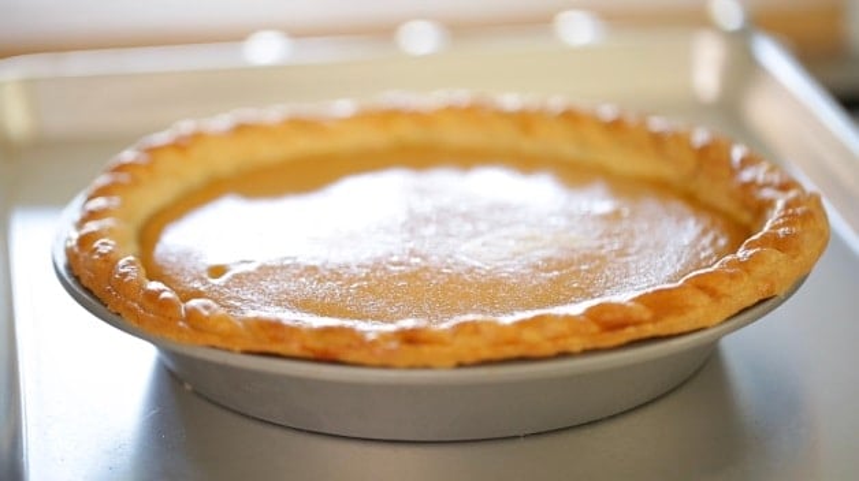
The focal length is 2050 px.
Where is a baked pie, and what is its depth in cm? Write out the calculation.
Pixel: (438, 230)
Edges: (71, 235), (826, 224)
Span in pixels = sqrt((826 - 71)^2 + (235 - 224)^2) = 755 px
True span: about 24.4 cm
Depth = focal length * true span / span in pixels = 2050 * 24.4 / 755 = 66.3 cm
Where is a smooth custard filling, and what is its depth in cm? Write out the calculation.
Pixel: (428, 239)
Edges: (141, 243), (744, 231)
Span in pixels = sqrt((744 - 141)^2 + (243 - 231)^2) = 603 px
True span: about 19.4 cm
Depth = focal length * true span / span in pixels = 2050 * 19.4 / 603 = 66.0 cm
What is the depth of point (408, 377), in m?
0.553
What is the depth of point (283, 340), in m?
0.561
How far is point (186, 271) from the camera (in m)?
0.639
